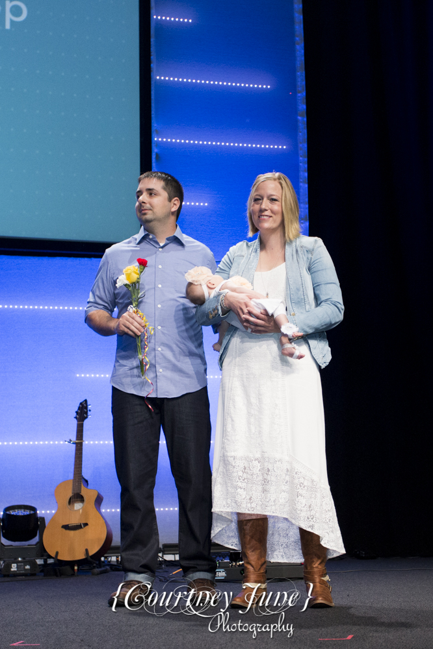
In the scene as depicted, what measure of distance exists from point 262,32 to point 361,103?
2.92 ft

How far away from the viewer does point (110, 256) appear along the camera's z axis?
2756 mm

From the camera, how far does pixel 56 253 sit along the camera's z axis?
3725 mm

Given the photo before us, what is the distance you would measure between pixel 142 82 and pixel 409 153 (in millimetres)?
1808

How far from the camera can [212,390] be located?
395cm

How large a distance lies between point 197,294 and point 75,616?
1.25 meters

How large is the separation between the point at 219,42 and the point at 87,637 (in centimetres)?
377

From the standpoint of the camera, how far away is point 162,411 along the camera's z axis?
2.58m

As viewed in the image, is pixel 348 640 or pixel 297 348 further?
pixel 297 348

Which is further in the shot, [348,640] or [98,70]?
[98,70]

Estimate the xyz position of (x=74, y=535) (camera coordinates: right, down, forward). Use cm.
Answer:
(-76, 113, 332)

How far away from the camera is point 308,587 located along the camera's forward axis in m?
2.20

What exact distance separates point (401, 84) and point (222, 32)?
1.28 metres

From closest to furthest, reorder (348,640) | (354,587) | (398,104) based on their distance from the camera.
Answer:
1. (348,640)
2. (354,587)
3. (398,104)

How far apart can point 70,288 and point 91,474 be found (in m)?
1.16

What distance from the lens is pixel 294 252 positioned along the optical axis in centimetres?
244

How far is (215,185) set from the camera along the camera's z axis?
4090mm

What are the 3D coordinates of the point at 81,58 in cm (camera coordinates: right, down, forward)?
(-83, -165, 382)

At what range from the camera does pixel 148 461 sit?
2.53 m

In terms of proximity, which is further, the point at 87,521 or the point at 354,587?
the point at 87,521

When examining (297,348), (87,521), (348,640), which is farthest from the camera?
(87,521)

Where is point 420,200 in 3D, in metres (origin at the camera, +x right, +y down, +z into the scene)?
(1.35, -0.82, 4.09)

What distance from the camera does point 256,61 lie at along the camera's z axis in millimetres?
4285
